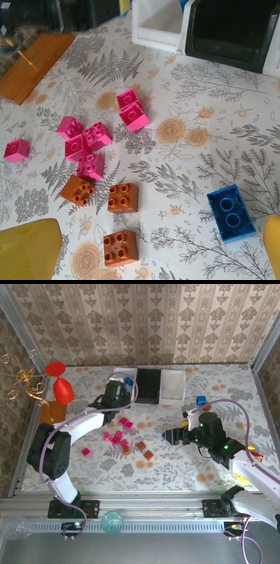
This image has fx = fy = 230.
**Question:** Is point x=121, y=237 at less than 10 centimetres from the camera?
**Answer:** No.

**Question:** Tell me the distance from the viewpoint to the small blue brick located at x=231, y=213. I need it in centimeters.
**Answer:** 21.6 centimetres.

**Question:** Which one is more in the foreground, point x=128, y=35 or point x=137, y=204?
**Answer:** Point x=137, y=204.

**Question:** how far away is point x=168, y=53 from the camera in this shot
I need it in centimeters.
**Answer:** 40.8 centimetres.

